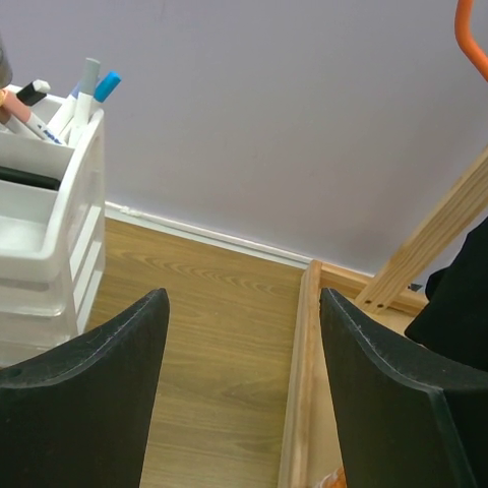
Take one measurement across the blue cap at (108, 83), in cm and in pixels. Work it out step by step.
Actual size ≈ 3.1 cm
Edge pixels: (96, 98), (117, 74)
Size in the image = sqrt((117 - 96)^2 + (98 - 74)^2) = 32 px
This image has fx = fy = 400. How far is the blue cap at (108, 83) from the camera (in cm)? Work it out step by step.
Distance from the camera = focal length * actual size / size in the image = 400 * 3.1 / 32 = 38.8 cm
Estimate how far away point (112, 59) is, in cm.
49.9
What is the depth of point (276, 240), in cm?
70.6
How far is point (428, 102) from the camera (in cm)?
49.8
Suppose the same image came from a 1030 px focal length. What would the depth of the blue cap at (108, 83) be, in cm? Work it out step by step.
Distance from the camera = focal length * actual size / size in the image = 1030 * 3.1 / 32 = 99.8 cm
